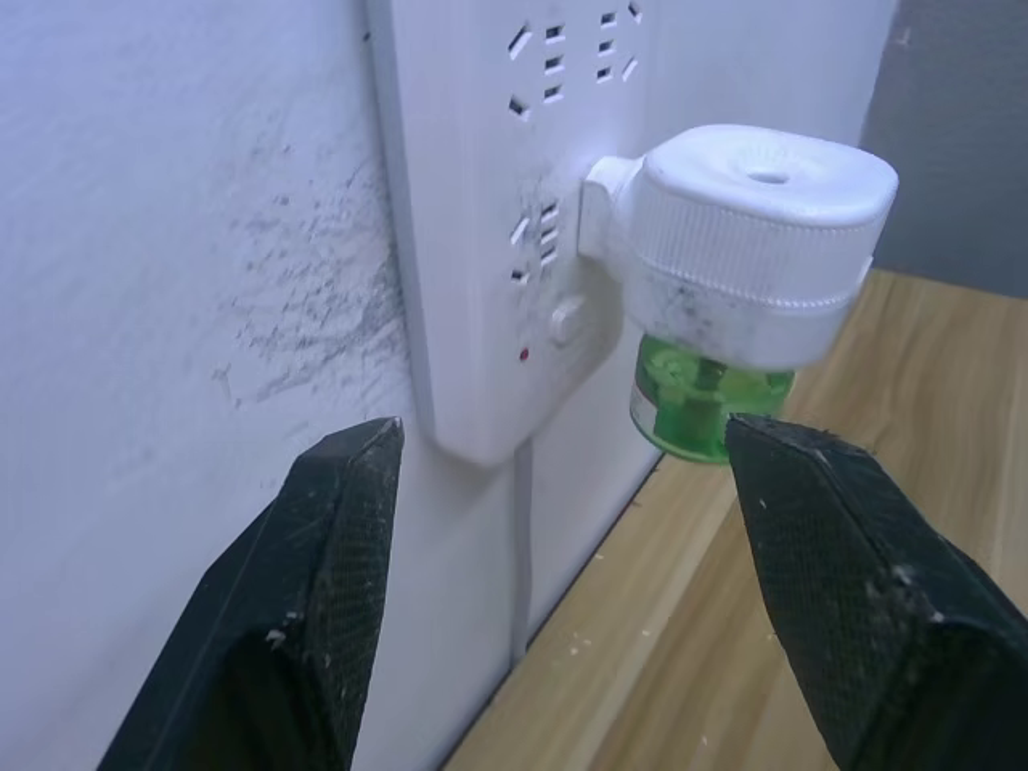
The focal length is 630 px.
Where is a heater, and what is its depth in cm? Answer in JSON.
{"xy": [755, 232], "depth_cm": 12.1}
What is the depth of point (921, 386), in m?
0.444
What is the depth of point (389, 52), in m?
0.116
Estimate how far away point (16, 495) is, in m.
0.100
